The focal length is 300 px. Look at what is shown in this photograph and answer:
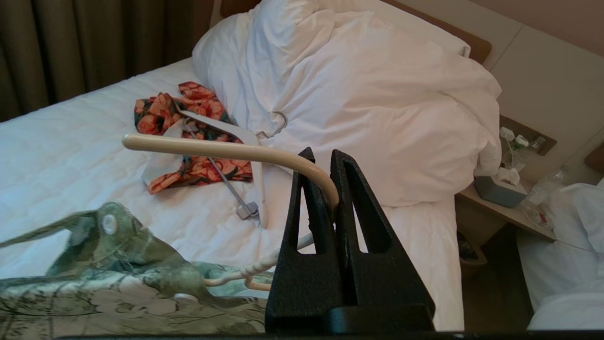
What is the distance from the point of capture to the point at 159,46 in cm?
179.4

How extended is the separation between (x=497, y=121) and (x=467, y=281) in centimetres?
87.9

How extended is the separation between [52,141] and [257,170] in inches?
18.71

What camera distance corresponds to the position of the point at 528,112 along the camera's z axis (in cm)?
141.9

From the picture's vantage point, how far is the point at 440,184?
93.3cm

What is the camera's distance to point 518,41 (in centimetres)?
131.0

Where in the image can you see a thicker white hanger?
(229, 128)

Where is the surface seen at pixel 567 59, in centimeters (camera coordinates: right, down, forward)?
(112.1, -47.0, 127.8)

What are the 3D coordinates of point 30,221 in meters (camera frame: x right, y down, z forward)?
(-0.495, 0.092, 0.547)

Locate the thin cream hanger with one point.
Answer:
[212,148]

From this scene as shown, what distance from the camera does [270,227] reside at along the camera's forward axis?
72.9 cm

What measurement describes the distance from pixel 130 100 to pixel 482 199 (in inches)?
54.52

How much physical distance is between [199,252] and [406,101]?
26.11 inches

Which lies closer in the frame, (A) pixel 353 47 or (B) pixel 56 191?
(B) pixel 56 191

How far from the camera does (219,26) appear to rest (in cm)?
113.0

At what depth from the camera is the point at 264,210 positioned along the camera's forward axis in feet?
2.43

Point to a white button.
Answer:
[110,224]

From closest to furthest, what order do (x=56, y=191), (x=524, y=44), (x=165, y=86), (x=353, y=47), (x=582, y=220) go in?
1. (x=56, y=191)
2. (x=353, y=47)
3. (x=165, y=86)
4. (x=582, y=220)
5. (x=524, y=44)

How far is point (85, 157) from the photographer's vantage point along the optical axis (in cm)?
69.9

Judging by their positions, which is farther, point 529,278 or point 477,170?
point 529,278
